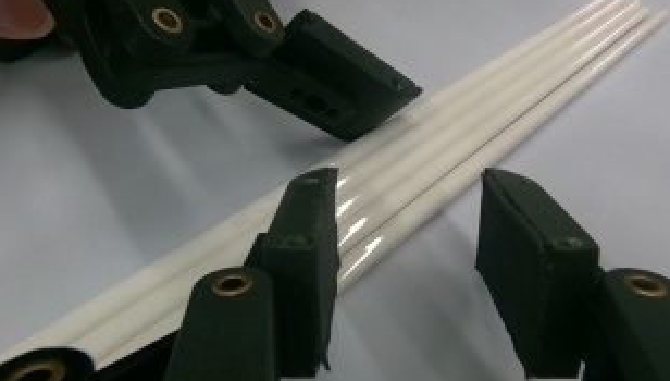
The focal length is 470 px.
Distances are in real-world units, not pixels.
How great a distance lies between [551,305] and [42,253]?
0.397 feet

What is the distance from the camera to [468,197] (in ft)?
0.395

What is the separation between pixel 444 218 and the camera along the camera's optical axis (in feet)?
0.387

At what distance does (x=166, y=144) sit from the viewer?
142mm

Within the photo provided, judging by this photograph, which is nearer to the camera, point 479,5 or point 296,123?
point 296,123

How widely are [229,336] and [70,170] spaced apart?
10.5 cm

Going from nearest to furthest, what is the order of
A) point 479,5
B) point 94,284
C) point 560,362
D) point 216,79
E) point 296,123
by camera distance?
point 560,362
point 216,79
point 94,284
point 296,123
point 479,5

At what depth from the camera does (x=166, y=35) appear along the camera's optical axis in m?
0.078

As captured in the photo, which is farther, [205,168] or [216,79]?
[205,168]

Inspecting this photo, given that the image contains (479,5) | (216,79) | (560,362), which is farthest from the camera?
(479,5)

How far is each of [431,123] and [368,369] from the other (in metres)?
0.067

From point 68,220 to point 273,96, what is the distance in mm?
65

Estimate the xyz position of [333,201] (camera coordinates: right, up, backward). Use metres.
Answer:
(0.000, -0.002, -0.091)

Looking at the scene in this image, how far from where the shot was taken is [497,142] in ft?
0.414

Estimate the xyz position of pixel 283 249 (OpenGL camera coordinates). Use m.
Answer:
(-0.007, -0.008, -0.069)

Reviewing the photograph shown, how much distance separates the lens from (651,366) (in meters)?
0.050

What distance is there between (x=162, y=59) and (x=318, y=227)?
0.127ft

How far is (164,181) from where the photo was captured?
13.4cm

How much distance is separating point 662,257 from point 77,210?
14.9 centimetres

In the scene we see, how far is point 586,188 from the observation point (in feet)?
0.387

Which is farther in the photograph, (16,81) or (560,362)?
(16,81)

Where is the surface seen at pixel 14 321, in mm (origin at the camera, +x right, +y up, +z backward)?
(-75, -30, -117)

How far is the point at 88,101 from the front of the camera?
15.5 cm
